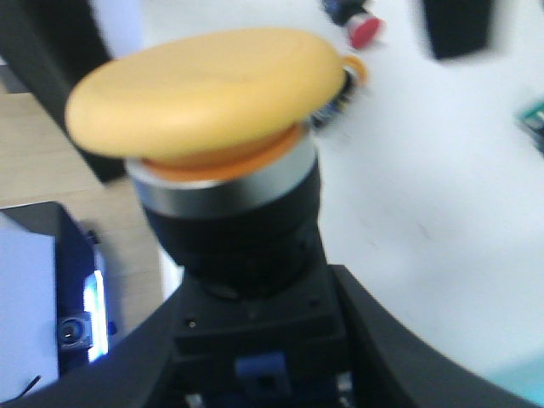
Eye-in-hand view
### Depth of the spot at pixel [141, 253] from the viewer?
109.0 cm

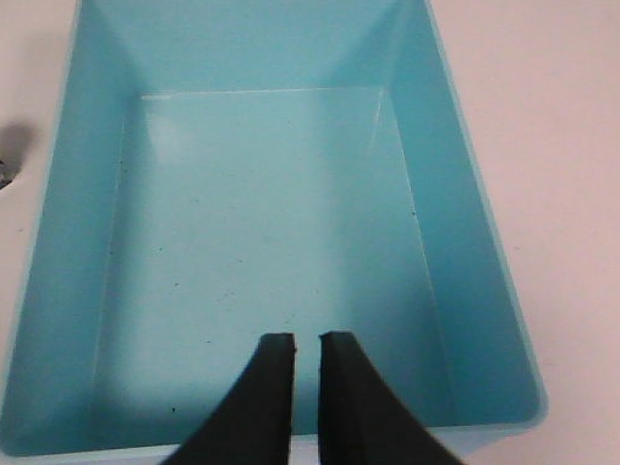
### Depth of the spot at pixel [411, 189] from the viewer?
44.5 cm

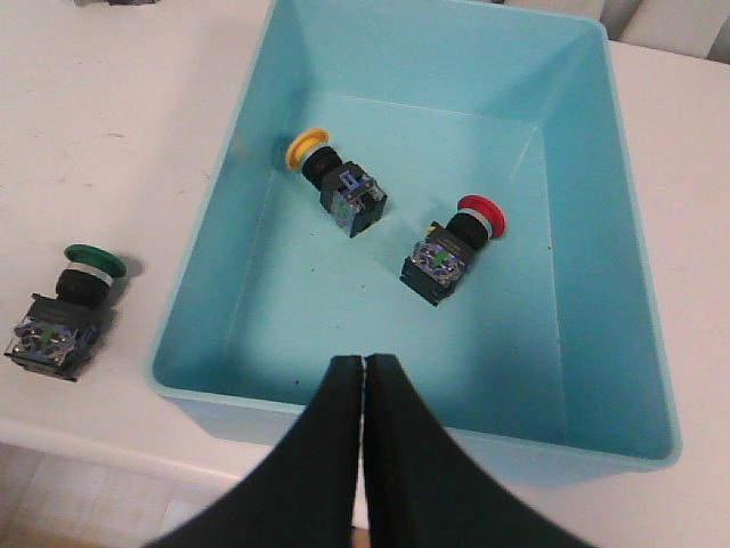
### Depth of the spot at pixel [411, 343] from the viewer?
36.9 cm

